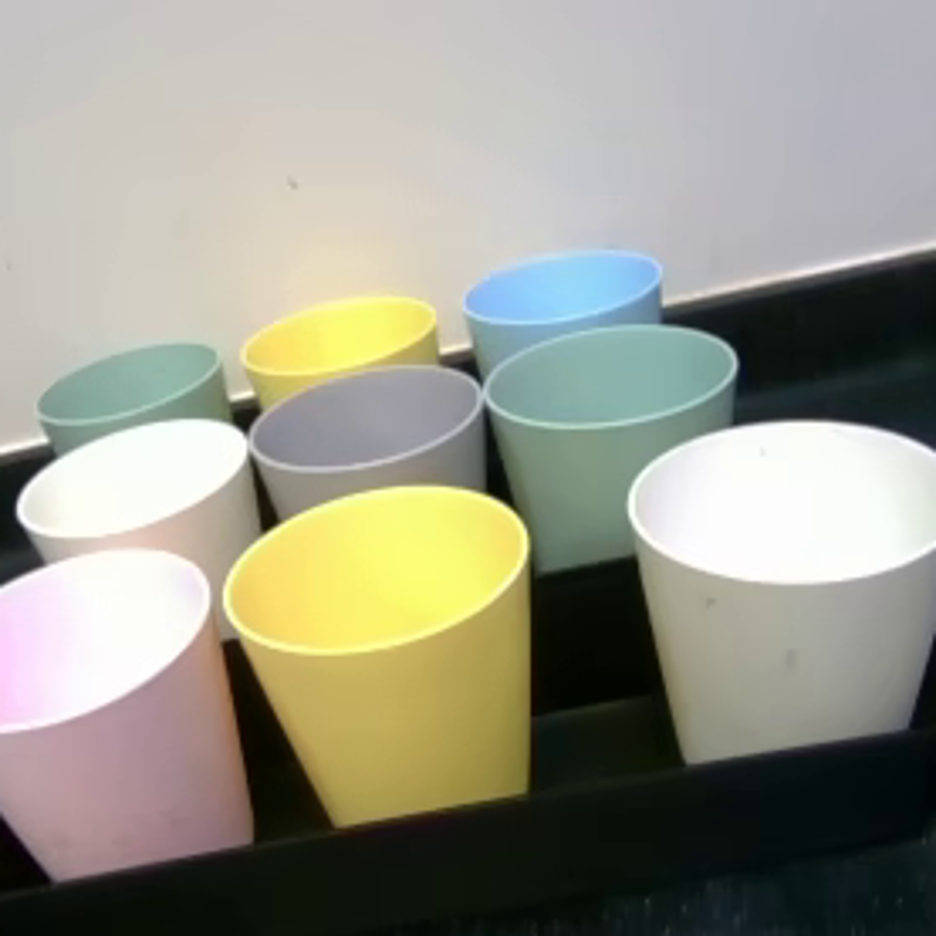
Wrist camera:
Q: If a robot sorting these two by position mixed up its rule and ordered them left-to-right instead of right-to-left, which comes first, the pink cup at <69, 674> or the white cup at <799, 518>?
A: the pink cup
Q: To keep a tool well away from the yellow cup at <376, 603>, on which side of the white cup at <799, 518> should it wait, left or right in the image?
A: right
Q: Trimming the image from the bottom edge upward, which of the white cup at <799, 518> or the pink cup at <69, 674> stays visible longer?
A: the white cup
